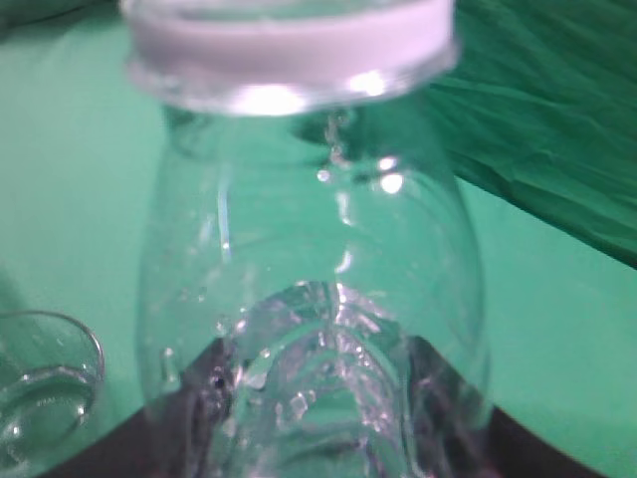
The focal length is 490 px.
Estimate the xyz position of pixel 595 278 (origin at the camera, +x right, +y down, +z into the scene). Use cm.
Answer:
(22.0, 4.5, 39.5)

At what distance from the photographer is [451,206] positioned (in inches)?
17.04

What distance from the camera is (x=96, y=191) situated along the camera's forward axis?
419mm

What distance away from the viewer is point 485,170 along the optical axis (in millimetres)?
479

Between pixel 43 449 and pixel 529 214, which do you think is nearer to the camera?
pixel 43 449

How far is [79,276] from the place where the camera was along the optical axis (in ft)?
1.176

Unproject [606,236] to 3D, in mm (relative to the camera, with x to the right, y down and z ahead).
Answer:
(249, 13, 429)

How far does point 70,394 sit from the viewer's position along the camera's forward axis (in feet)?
0.946

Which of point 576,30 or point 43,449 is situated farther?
point 576,30

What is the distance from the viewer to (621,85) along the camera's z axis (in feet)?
1.211

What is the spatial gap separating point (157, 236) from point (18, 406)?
0.150 m

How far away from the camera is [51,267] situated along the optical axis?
0.362 metres

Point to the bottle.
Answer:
[309,299]

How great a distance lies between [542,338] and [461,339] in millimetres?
60

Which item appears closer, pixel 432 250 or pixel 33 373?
pixel 33 373

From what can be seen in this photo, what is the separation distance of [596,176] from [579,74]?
0.088m

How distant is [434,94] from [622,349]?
26.7 cm

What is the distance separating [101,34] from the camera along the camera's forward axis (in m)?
0.600
